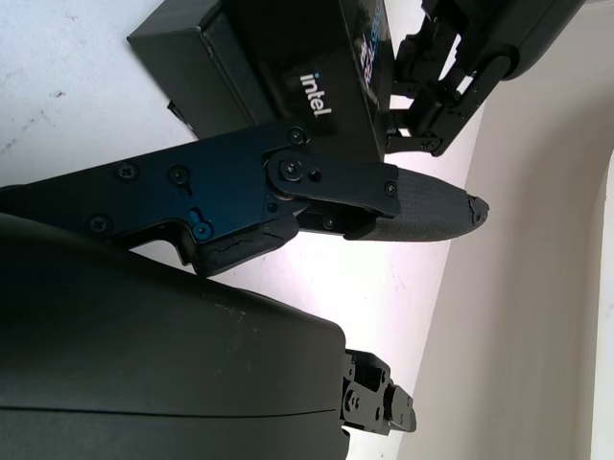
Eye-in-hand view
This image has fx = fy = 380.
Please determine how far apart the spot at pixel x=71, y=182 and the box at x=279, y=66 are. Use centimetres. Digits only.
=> 9.7
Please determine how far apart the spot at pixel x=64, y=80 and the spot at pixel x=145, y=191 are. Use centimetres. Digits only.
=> 8.2
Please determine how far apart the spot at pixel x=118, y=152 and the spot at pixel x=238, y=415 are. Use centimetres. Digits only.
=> 11.1
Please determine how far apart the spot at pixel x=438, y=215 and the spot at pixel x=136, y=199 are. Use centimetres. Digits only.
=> 7.6
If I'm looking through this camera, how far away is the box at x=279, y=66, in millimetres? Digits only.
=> 142
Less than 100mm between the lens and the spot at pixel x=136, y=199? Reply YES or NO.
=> YES.
